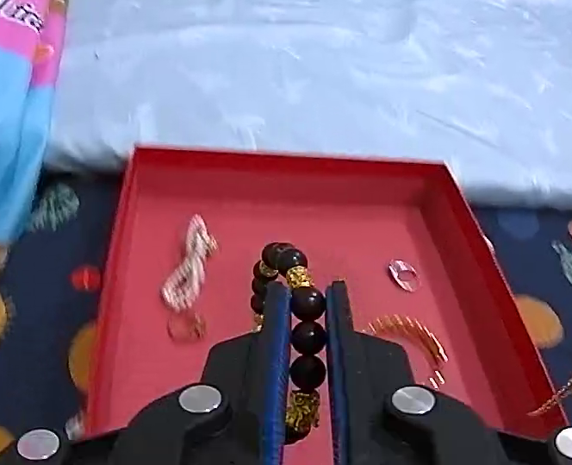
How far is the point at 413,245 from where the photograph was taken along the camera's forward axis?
0.399 m

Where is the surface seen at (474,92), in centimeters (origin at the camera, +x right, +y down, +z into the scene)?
(20.5, -14.8, 53.6)

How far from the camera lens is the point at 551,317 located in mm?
361

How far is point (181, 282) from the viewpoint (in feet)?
1.108

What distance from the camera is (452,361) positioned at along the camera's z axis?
12.82 inches

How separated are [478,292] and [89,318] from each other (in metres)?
0.255

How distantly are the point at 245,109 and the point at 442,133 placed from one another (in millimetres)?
180

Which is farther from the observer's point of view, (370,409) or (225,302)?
(225,302)

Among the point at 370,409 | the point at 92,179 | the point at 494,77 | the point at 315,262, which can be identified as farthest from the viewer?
the point at 494,77

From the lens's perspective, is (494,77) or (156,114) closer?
(156,114)

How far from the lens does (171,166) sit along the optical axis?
37.4cm

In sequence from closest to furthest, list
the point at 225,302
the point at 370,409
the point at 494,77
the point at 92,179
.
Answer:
the point at 370,409 → the point at 225,302 → the point at 92,179 → the point at 494,77

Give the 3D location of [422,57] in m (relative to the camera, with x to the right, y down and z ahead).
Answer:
(0.160, -0.202, 0.579)

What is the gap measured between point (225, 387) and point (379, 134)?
0.387 m

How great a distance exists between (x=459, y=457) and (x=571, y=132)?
546 mm

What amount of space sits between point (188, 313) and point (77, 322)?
2.77 inches

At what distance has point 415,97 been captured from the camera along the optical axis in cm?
50.3

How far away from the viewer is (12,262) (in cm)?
33.5

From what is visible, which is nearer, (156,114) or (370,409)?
(370,409)

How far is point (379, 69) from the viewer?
0.537 meters

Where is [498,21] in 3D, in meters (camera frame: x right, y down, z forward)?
(0.342, -0.330, 0.751)

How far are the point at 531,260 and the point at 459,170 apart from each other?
98 mm

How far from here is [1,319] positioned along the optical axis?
0.985ft
